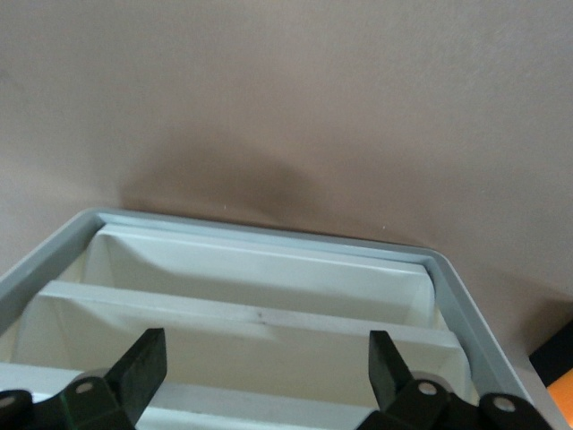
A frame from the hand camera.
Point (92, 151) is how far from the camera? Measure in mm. 260 mm
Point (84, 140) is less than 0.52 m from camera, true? Yes
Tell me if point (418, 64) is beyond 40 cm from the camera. No
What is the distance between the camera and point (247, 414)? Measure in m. 0.149 m
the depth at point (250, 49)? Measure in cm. 21.6 cm
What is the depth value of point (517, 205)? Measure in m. 0.251 m
